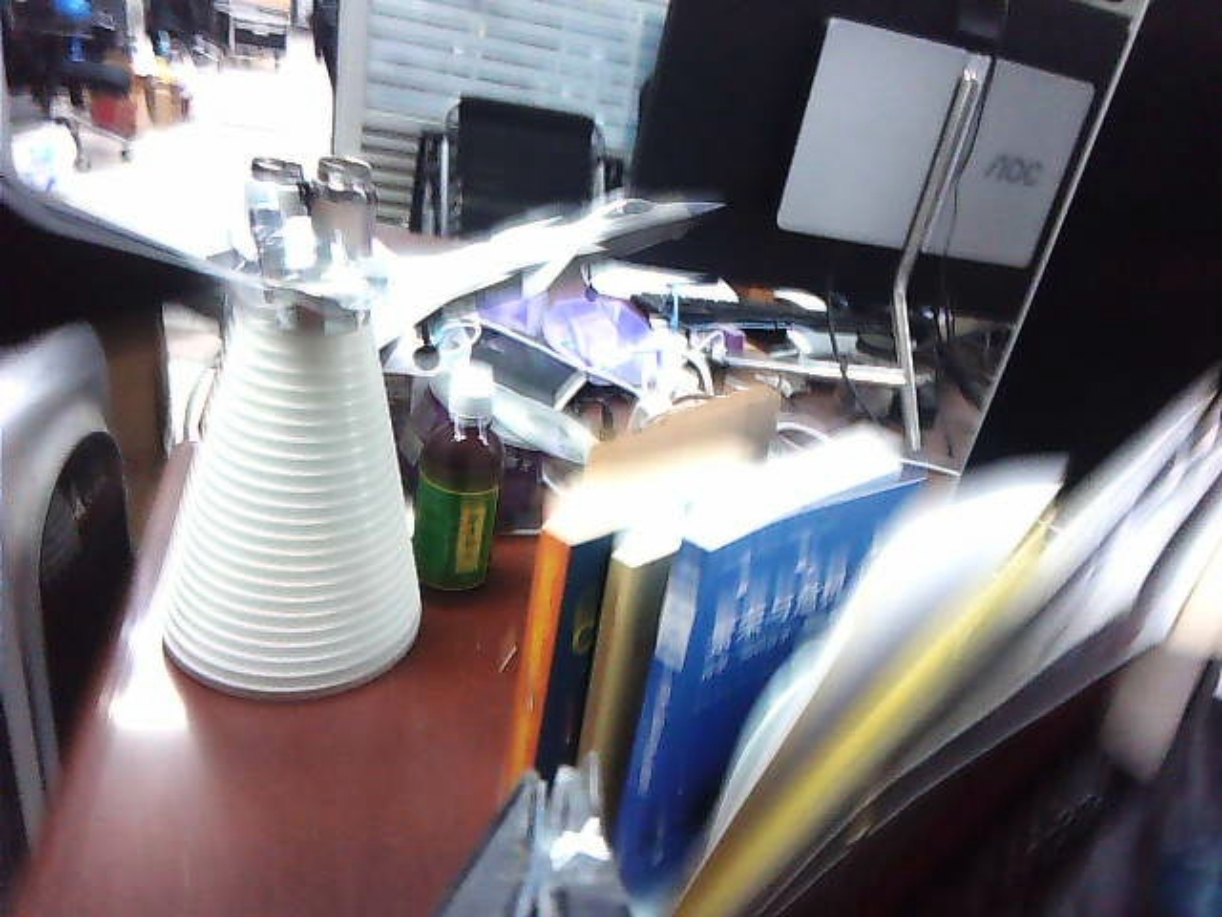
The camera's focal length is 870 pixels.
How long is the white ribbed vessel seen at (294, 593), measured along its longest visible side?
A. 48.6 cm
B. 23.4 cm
B
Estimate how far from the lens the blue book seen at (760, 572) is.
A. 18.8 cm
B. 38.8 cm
B
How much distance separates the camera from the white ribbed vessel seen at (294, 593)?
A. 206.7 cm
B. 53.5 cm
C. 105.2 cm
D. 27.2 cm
B
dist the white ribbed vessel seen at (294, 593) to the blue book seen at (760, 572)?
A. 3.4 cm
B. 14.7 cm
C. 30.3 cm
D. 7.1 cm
C
